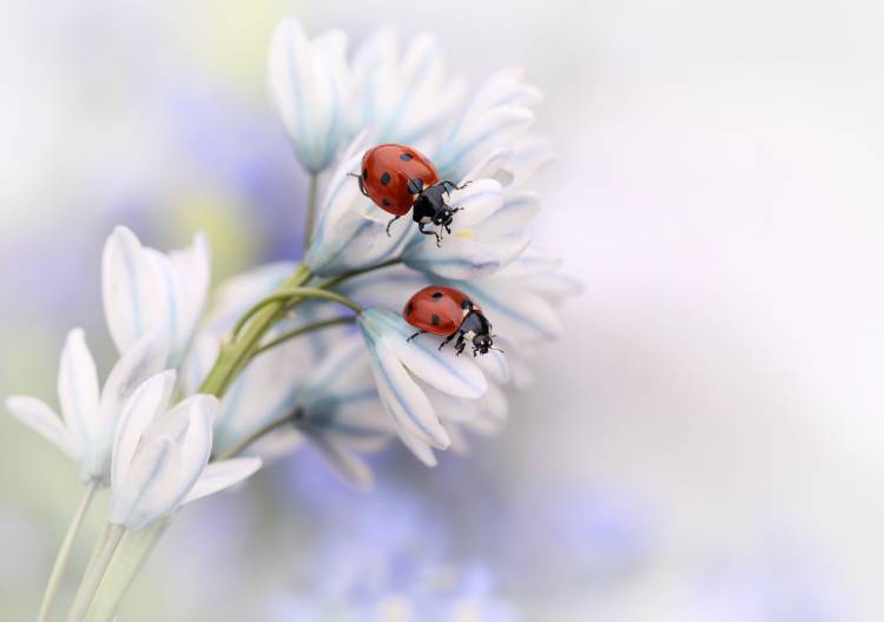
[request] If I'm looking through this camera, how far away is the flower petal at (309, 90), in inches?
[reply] I'd say 5.5in.
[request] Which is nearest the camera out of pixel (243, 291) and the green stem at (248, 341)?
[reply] The green stem at (248, 341) is nearer the lens.
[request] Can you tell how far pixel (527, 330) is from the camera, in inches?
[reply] Roughly 5.2in from the viewpoint.
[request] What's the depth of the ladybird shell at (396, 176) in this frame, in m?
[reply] Estimated at 0.125m.
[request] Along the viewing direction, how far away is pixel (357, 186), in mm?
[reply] Looks like 126mm.
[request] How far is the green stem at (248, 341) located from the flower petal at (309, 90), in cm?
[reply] 2.4cm or so.
